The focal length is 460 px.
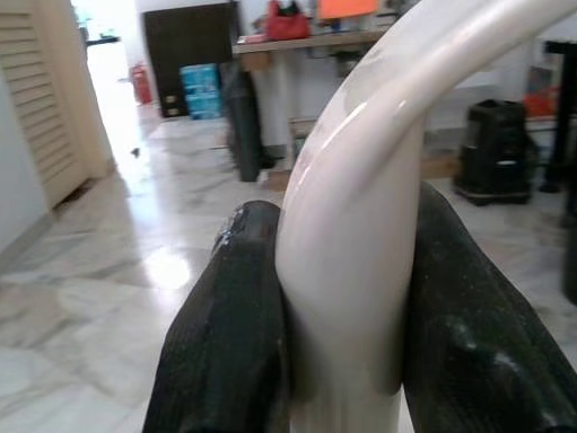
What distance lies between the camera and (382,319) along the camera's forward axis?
0.065 meters

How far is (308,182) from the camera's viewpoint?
6.0 cm

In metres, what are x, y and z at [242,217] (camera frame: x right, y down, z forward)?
(-0.008, 0.000, 0.082)

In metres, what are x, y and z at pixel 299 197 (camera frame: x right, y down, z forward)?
(0.001, -0.002, 0.061)

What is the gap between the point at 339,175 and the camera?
0.057 m

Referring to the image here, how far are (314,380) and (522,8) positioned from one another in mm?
64

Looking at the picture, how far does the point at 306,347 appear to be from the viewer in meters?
0.068

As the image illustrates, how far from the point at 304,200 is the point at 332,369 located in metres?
0.027

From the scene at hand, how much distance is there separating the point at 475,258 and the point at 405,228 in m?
0.014

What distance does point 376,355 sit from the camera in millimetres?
68

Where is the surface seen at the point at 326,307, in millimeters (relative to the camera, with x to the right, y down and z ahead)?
(5, 13, 63)

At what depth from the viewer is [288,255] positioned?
0.063 metres

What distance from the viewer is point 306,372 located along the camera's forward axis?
0.071 metres

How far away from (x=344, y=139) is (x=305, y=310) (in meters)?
0.025

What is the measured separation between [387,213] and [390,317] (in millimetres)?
16

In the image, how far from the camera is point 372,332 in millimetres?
65

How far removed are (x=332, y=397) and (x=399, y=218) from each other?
0.033m

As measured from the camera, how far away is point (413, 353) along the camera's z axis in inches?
2.48
